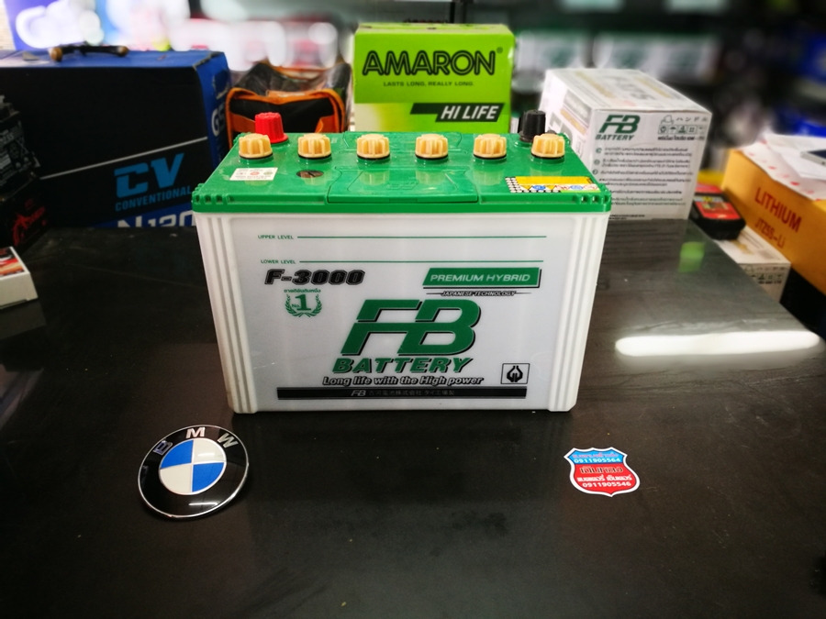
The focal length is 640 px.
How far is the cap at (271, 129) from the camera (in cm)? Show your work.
Opposite edges: (255, 115), (287, 139)
Physical size ≈ 3.6 cm
Apparent size = √((287 - 255)² + (139 - 115)²) = 40 px
Depth = focal length × physical size / apparent size = 640 × 3.6 / 40 = 57.6 cm
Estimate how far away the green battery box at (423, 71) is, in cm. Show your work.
Opposite edges: (352, 77), (511, 77)
Physical size ≈ 26.7 cm
Apparent size = 511 - 352 = 159 px
Depth = focal length × physical size / apparent size = 640 × 26.7 / 159 = 107.5 cm
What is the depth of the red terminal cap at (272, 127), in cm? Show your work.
Opposite edges: (254, 127), (283, 127)
Physical size ≈ 2.6 cm
Apparent size = 283 - 254 = 29 px
Depth = focal length × physical size / apparent size = 640 × 2.6 / 29 = 57.4 cm
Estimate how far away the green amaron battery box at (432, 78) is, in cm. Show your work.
Opposite edges: (352, 78), (511, 78)
Physical size ≈ 26.8 cm
Apparent size = 511 - 352 = 159 px
Depth = focal length × physical size / apparent size = 640 × 26.8 / 159 = 107.9 cm
